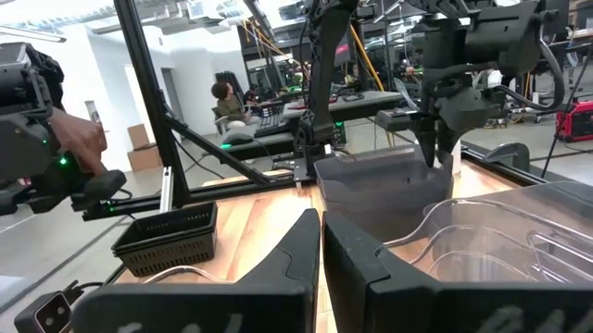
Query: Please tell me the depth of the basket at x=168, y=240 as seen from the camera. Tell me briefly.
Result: 47 cm.
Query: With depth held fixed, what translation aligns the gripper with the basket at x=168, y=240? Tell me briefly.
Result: It needs 21 cm to the left and 22 cm down.
